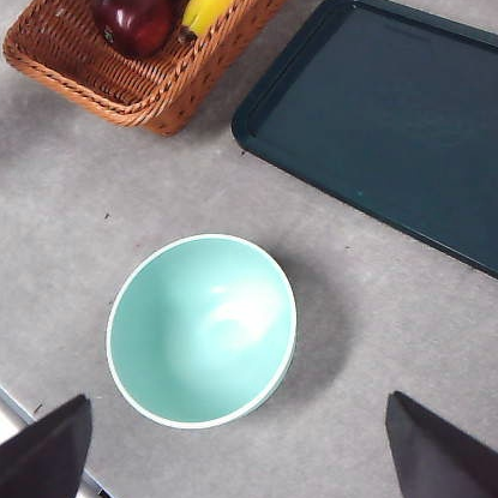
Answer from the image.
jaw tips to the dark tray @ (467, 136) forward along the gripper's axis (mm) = 279
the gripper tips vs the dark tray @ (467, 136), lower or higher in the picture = lower
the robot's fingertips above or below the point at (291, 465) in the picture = above
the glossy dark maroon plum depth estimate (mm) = 439
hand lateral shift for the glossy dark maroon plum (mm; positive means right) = -84
